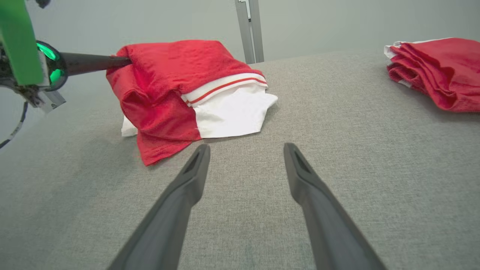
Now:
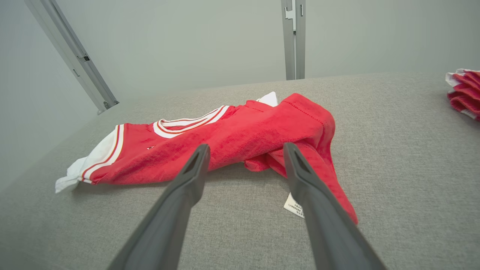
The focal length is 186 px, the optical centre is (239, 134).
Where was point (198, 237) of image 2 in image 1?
hidden
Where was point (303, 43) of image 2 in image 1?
[259, 28]
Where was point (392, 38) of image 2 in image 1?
[342, 19]
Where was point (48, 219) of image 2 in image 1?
out of view
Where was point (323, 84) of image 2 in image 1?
[275, 66]
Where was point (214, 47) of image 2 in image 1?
[168, 36]
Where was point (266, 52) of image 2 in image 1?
[223, 39]
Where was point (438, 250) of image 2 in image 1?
[375, 216]
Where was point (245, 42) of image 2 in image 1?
[200, 29]
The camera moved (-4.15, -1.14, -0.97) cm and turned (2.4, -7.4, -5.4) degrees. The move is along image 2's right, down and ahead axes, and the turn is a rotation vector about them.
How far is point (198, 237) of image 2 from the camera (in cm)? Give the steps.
Match in image 1: hidden, so can't triangulate
Depth ≈ 20.7 cm
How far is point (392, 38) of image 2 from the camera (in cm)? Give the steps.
Match in image 1: (342, 19)
Lens distortion: too large to triangulate
Depth ≈ 60.5 cm
